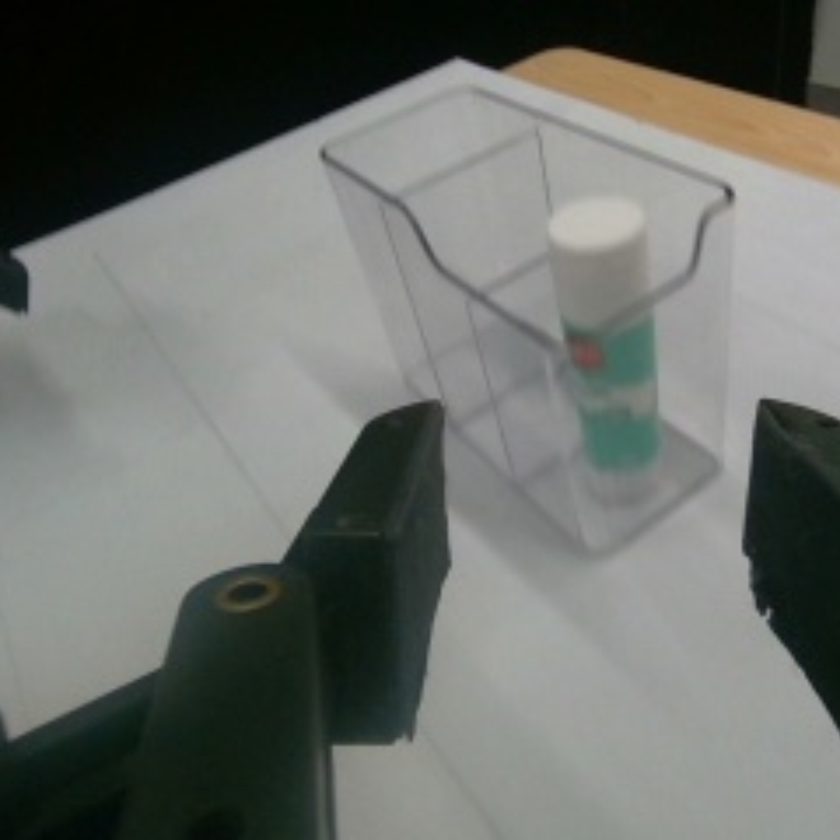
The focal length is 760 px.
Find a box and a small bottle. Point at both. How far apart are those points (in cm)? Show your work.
Box: pixel (456, 176), depth ~ 23.6 cm
Small bottle: pixel (596, 225), depth ~ 21.9 cm
Offset across the image ~ 4.6 cm
Depth offset = 23.6 - 21.9 = 1.7 cm
Total distance = sqrt(offset across the image**2 + depth offset**2) = sqrt(4.6**2 + 1.7**2) = 4.9 cm
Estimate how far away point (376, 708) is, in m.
0.076
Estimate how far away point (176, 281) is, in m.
0.404
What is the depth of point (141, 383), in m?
0.346
